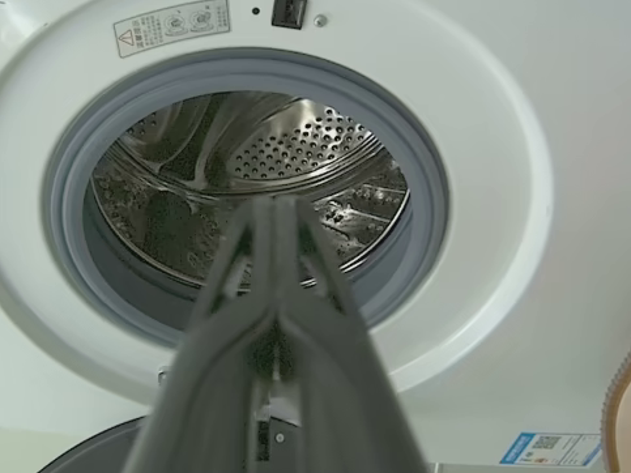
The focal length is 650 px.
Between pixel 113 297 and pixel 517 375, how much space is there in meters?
0.411

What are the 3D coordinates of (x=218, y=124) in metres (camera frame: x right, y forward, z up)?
(-0.137, 0.887, 0.157)

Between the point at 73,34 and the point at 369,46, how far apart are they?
0.678ft

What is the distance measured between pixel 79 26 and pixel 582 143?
377 mm

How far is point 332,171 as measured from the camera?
2.684ft

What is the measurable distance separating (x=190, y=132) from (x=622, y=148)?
570 mm

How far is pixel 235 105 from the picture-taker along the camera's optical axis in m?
0.872

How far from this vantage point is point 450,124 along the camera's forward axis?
1.637 feet

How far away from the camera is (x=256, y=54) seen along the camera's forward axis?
0.454m

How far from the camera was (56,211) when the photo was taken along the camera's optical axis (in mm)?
524

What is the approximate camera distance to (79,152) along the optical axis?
1.593ft

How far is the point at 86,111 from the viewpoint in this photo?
18.43 inches

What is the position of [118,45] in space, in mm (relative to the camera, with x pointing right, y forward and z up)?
(-139, 434, 134)

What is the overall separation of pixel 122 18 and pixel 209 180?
53.4cm

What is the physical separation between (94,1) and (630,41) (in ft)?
1.187

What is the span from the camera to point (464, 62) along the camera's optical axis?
1.515 ft

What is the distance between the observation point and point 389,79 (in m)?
0.472

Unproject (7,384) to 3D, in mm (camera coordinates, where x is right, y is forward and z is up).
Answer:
(-315, 647, -151)
